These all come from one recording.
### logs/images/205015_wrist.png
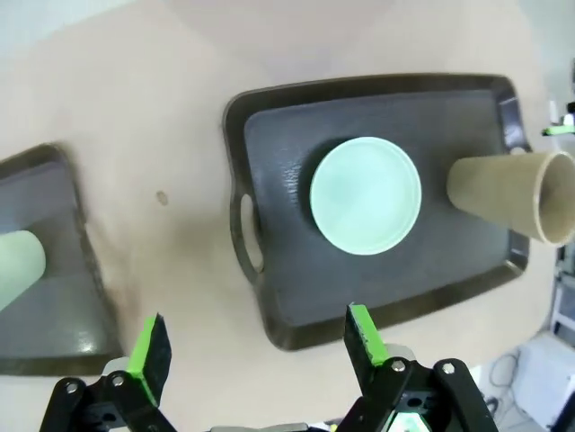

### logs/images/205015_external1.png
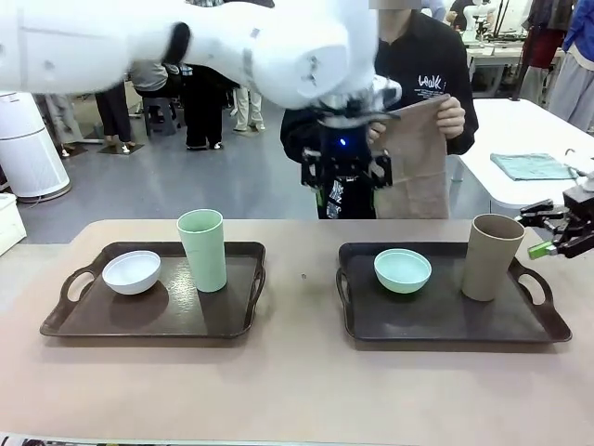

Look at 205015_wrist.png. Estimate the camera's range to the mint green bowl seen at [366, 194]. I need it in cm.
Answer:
30.9
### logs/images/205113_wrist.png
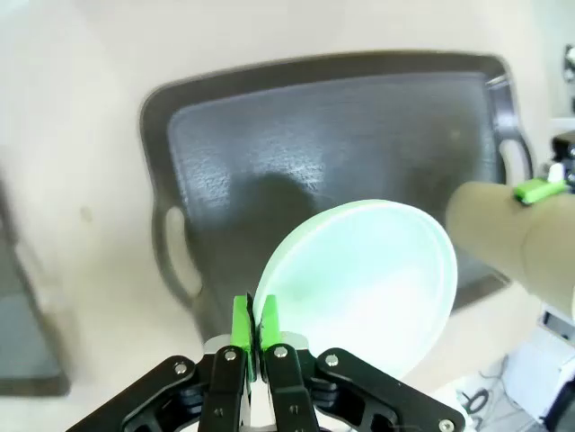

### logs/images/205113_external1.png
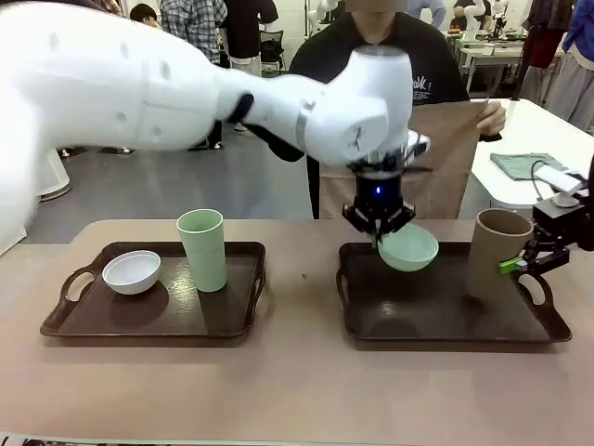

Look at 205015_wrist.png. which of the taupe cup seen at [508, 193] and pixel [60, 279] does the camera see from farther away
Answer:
pixel [60, 279]
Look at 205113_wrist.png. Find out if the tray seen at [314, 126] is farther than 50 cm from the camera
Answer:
No
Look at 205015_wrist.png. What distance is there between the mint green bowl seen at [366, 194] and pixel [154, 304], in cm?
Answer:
26.7
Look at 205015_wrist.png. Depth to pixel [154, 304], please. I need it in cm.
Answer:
35.8
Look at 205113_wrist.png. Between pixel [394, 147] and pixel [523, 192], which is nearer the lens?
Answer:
pixel [523, 192]
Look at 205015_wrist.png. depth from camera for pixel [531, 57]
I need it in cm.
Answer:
36.0
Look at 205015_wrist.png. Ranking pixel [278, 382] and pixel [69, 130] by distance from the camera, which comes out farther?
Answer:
pixel [278, 382]
